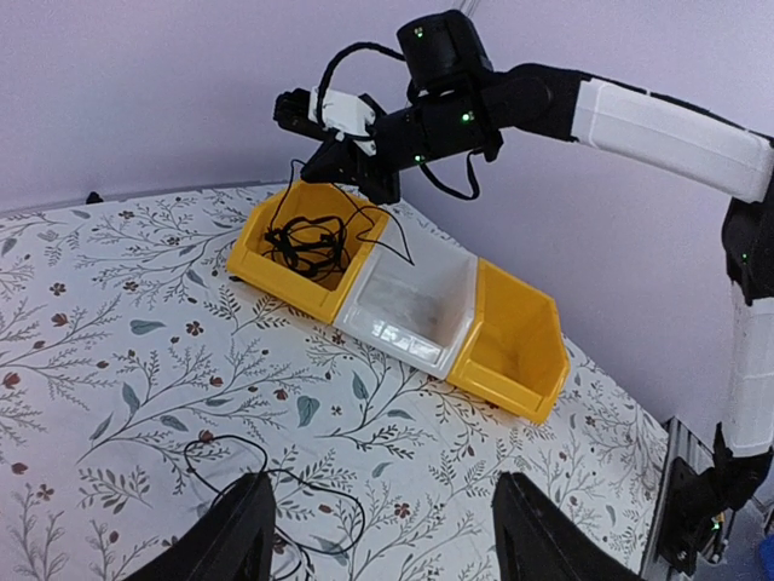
1. How far does the white bin at <413, 311> lie from the point of view of this shot? No need to be exact.
0.50 m
2. How far does the yellow bin at <512, 362> lie from the point of view of this shot? No need to be exact.
0.50 m
3. I need the width of the white bin at <413, 311>. No need to be exact.
0.12 m
